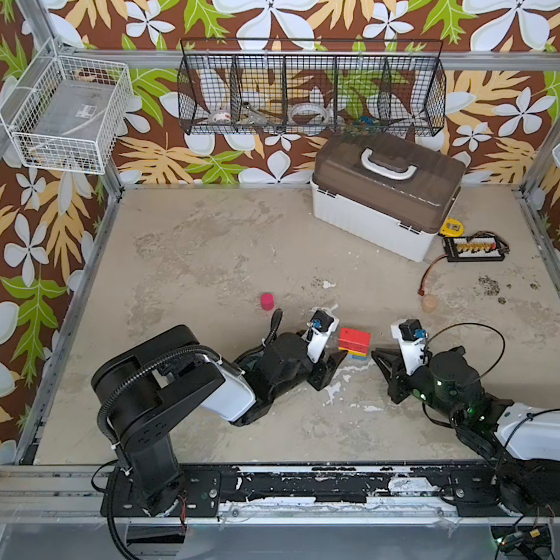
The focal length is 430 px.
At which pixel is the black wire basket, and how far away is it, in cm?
(236, 86), 98.5 cm
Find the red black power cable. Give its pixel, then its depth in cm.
(420, 291), 101.2 cm
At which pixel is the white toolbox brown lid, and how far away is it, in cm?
(391, 193), 96.4 cm
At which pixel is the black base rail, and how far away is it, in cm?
(471, 490), 76.0 cm
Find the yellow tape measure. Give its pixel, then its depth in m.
(452, 227), 1.112 m
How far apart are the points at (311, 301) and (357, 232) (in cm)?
21.7
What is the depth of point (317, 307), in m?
0.988
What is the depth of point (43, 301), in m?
0.930
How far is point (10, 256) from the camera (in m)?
0.818
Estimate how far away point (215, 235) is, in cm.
111.8
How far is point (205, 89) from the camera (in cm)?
99.4
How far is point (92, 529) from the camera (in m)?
0.722
